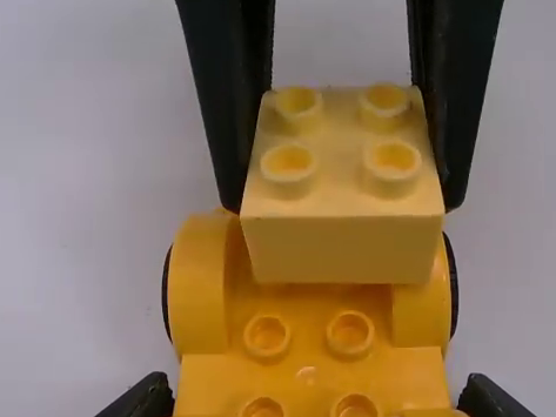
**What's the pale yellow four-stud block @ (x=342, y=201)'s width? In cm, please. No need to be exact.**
3 cm

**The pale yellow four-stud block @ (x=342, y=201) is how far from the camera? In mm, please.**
76 mm

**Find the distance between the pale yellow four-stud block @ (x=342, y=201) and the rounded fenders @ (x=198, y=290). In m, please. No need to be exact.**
0.03 m

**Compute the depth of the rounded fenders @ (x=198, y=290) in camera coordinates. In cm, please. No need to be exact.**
9 cm

